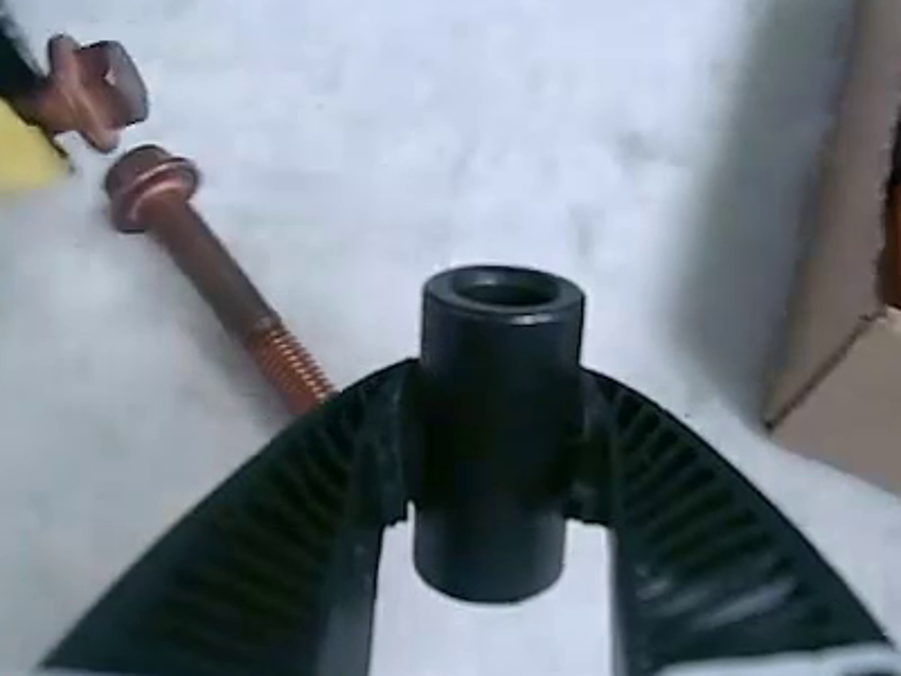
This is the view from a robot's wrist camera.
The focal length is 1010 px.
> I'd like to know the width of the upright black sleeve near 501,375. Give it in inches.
about 0.9 in
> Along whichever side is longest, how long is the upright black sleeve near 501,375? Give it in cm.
about 4.2 cm
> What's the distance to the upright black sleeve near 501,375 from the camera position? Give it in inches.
about 4.6 in
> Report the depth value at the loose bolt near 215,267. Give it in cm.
about 19.9 cm
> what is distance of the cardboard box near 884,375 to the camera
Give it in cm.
about 17.0 cm
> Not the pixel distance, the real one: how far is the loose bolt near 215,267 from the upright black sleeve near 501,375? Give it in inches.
about 4.0 in
